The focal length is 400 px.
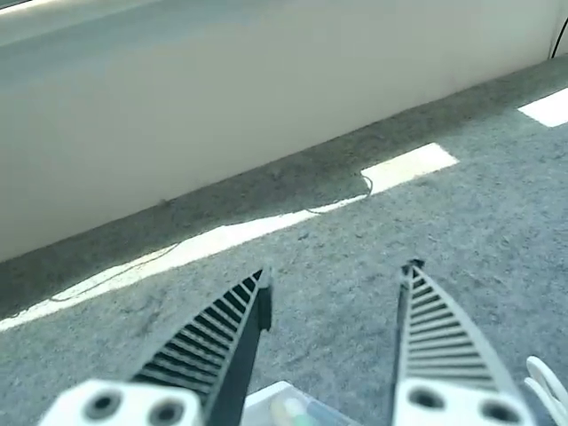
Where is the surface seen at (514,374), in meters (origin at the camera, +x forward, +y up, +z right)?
(0.288, -0.116, 0.165)

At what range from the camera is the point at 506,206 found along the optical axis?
1.404 feet

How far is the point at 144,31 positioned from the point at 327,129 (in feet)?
0.940

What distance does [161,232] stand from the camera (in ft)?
1.735

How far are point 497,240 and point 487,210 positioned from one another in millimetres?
47

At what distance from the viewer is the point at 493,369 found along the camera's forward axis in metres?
0.083

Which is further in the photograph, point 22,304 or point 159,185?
point 159,185

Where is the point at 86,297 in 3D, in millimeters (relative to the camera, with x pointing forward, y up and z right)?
(459, -97, -224)

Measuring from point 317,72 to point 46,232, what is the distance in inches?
16.84

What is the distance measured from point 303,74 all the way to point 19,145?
0.367 meters

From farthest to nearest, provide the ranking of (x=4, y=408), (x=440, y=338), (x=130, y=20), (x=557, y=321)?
(x=130, y=20) → (x=4, y=408) → (x=557, y=321) → (x=440, y=338)

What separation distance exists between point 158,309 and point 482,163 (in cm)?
41.7

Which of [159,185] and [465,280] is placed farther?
[159,185]

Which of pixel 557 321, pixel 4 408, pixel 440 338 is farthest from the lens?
pixel 4 408

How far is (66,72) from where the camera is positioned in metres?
0.454

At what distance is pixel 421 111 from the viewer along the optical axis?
64.9 centimetres

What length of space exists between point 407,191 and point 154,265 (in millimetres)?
316

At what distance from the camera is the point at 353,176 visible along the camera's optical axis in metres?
0.539

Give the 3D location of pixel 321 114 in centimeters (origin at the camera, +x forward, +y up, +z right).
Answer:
(60.4, 14.7, 5.7)

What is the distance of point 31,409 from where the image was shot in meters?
0.354

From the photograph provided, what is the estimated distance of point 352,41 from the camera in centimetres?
56.3

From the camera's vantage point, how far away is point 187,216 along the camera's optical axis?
1.801 feet

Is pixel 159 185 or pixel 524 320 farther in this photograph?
pixel 159 185
